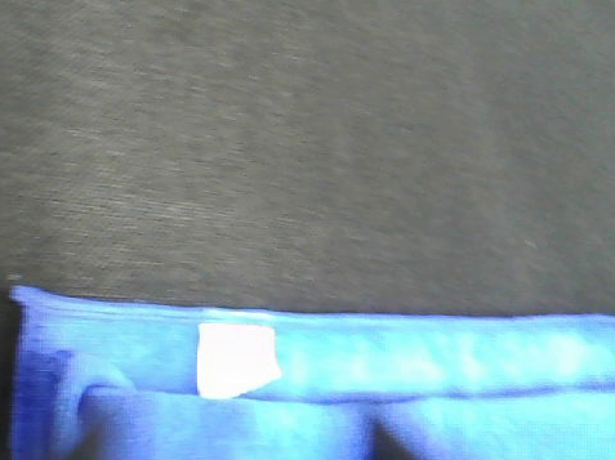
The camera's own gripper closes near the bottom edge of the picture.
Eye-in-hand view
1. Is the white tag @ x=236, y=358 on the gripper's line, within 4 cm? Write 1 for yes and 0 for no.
1
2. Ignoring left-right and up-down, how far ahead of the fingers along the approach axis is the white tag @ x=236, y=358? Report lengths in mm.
78
